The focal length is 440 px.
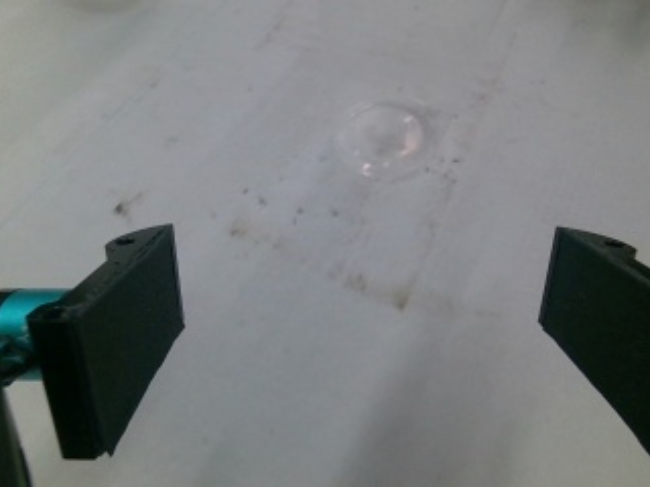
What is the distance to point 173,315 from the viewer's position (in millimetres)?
99

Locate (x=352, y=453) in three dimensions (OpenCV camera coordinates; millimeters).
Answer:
(8, 65, 136)

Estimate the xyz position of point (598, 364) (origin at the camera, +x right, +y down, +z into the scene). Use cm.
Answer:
(5.3, 2.4, 8.6)

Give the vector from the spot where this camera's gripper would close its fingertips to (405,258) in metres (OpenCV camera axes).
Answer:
(0.022, -0.002, 0.057)

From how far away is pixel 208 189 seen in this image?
0.613 feet

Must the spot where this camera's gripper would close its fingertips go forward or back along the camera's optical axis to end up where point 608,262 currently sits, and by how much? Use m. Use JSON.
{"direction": "back", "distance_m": 0.030}

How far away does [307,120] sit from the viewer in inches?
8.16

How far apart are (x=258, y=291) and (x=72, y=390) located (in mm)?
99

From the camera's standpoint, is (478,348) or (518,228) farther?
(518,228)

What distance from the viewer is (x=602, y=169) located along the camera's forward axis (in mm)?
193

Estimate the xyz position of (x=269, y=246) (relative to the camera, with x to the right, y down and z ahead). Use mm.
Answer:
(-22, 1, 173)

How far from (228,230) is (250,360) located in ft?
0.177

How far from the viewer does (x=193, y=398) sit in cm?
14.4

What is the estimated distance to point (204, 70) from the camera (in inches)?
8.88

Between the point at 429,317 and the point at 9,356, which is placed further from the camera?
the point at 429,317

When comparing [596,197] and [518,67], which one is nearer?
[596,197]

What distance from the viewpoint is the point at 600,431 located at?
13.9cm

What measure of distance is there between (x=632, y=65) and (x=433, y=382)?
8.00 inches

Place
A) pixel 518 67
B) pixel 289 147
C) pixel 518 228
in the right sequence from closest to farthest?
pixel 518 228
pixel 289 147
pixel 518 67

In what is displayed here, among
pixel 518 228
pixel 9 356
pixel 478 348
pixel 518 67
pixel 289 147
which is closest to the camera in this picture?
pixel 9 356

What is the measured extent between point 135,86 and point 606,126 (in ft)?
0.751

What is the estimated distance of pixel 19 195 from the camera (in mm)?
185

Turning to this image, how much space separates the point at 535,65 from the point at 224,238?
181 mm

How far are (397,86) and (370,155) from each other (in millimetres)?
48

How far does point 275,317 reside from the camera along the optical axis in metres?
0.158

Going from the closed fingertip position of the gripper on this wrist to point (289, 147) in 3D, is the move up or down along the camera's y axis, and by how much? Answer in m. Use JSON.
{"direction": "up", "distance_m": 0.051}

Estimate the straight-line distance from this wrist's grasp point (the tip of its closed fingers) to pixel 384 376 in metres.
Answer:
0.051
